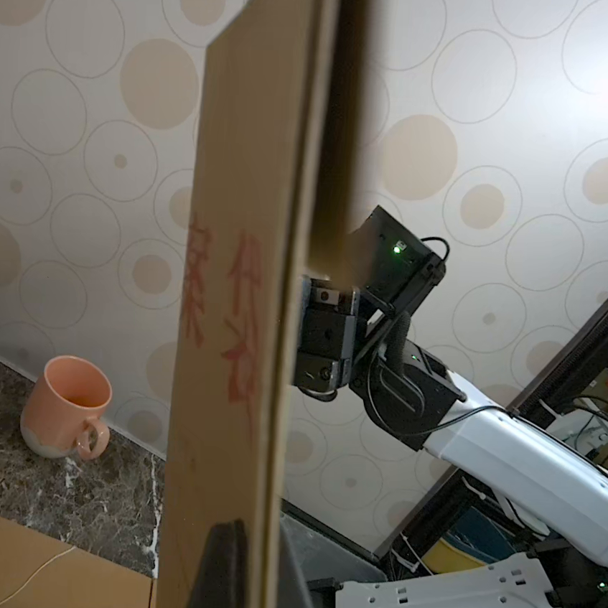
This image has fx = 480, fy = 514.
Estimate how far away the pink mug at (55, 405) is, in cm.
60.6
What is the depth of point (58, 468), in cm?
61.2
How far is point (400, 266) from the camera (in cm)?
36.0
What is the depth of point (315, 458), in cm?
79.8
